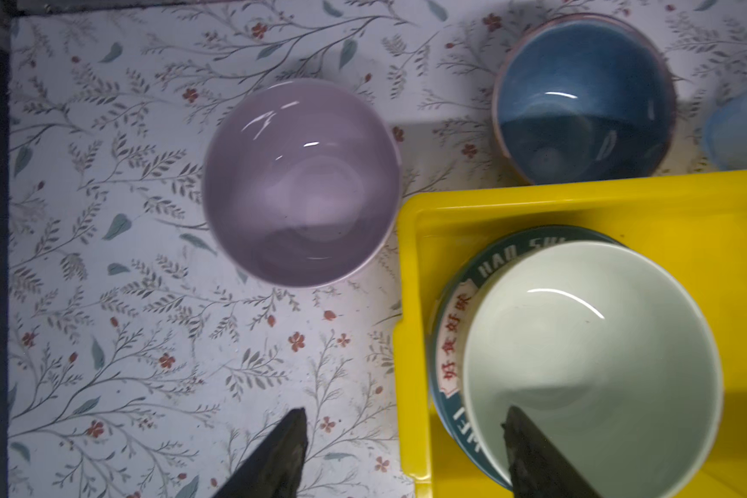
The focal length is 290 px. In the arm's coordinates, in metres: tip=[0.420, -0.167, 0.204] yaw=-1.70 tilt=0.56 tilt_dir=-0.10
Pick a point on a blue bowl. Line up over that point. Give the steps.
Blue bowl: pixel (584, 92)
Spot straight below the gripper: (401, 358)
Gap right in the picture ~ 0.173 m
Gap up in the picture ~ 0.214 m
Picture right, in the arm's axes = (cos(yaw), sin(yaw)) = (cos(-1.70), sin(-1.70)) = (-0.129, -0.992)
Picture up, in the arm's axes = (-sin(yaw), cos(yaw)) = (0.992, -0.129)
Move = gap right * picture right + gap up * picture up = 0.173 * (-0.129, -0.992) + 0.214 * (0.992, -0.129) = (0.190, -0.199) m
New position = tip + move = (0.420, -0.167) + (0.190, -0.199) = (0.610, -0.366) m
Length of the move = sqrt(0.190**2 + (-0.199)**2) = 0.275 m
Already lined up (within 0.02 m)? 0.275 >= 0.02, so no
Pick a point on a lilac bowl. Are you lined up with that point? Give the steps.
Lilac bowl: pixel (303, 182)
Spot straight below the gripper: (401, 358)
Gap right in the picture ~ -0.099 m
Gap up in the picture ~ 0.140 m
Picture right, in the arm's axes = (cos(yaw), sin(yaw)) = (cos(-1.70), sin(-1.70)) = (-0.129, -0.992)
Picture up, in the arm's axes = (-sin(yaw), cos(yaw)) = (0.992, -0.129)
Move = gap right * picture right + gap up * picture up = -0.099 * (-0.129, -0.992) + 0.140 * (0.992, -0.129) = (0.152, 0.080) m
New position = tip + move = (0.420, -0.167) + (0.152, 0.080) = (0.572, -0.087) m
Length of the move = sqrt(0.152**2 + 0.080**2) = 0.172 m
Lined up (within 0.02 m)? 0.172 >= 0.02, so no
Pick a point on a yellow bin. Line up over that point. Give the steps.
Yellow bin: pixel (725, 228)
Spot straight below the gripper: (401, 358)
Gap right in the picture ~ 0.312 m
Gap up in the picture ~ 0.095 m
Picture right, in the arm's axes = (cos(yaw), sin(yaw)) = (cos(-1.70), sin(-1.70)) = (-0.129, -0.992)
Picture up, in the arm's axes = (-sin(yaw), cos(yaw)) = (0.992, -0.129)
Move = gap right * picture right + gap up * picture up = 0.312 * (-0.129, -0.992) + 0.095 * (0.992, -0.129) = (0.054, -0.322) m
New position = tip + move = (0.420, -0.167) + (0.054, -0.322) = (0.474, -0.489) m
Length of the move = sqrt(0.054**2 + (-0.322)**2) = 0.326 m
Already lined up (within 0.02 m)? 0.326 >= 0.02, so no
